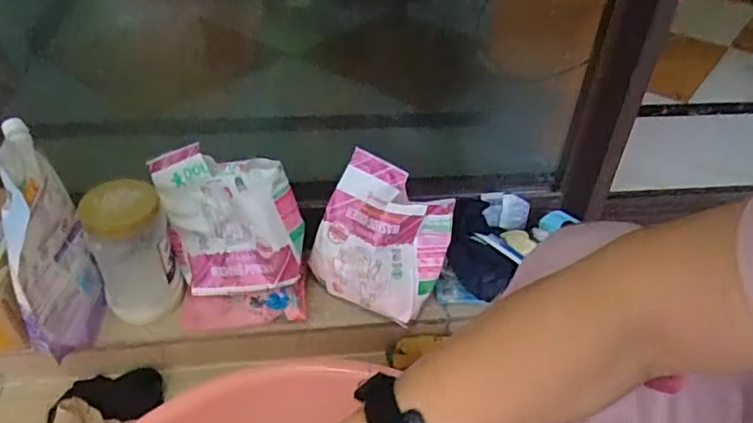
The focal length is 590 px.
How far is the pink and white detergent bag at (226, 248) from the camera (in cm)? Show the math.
Endpoints: (198, 142), (198, 330)
Physical size ≈ 25.3 cm
Size in the image = 330 - 142 = 188 px
Depth = focal length * physical size / size in the image = 590 * 25.3 / 188 = 79.4 cm
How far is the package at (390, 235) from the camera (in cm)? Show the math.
Endpoints: (404, 170), (339, 298)
Physical size ≈ 19.6 cm
Size in the image = sqrt((404 - 339)^2 + (298 - 170)^2) = 144 px
Depth = focal length * physical size / size in the image = 590 * 19.6 / 144 = 80.3 cm
